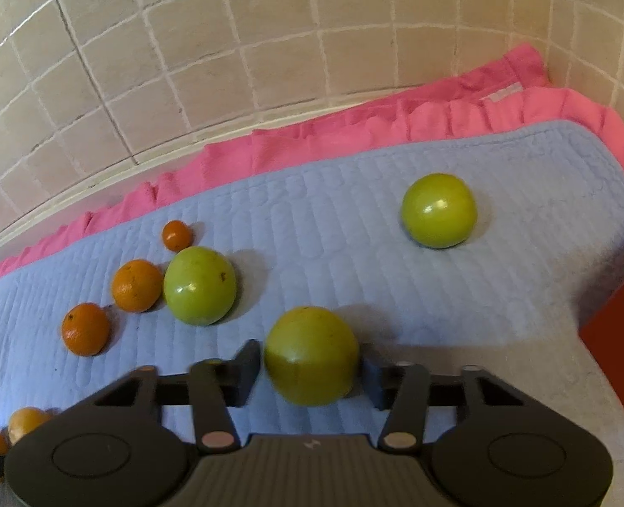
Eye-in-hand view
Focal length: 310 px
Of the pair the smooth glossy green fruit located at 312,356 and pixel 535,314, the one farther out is pixel 535,314.
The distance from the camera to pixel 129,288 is 19cm.
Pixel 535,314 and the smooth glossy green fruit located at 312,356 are 14cm apart.
